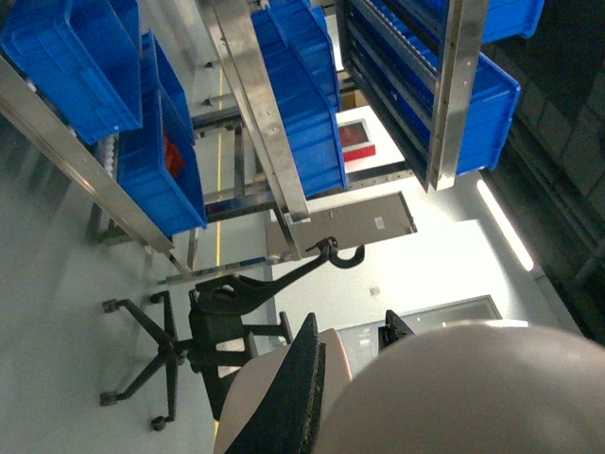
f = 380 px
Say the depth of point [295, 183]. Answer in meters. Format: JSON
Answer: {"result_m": 1.328}
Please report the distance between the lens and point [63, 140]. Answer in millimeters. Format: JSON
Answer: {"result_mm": 1053}
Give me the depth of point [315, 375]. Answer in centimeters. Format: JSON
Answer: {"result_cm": 8.0}
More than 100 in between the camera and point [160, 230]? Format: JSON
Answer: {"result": false}
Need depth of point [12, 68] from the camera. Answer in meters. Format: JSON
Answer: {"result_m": 0.887}
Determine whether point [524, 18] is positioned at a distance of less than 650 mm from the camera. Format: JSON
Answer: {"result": false}
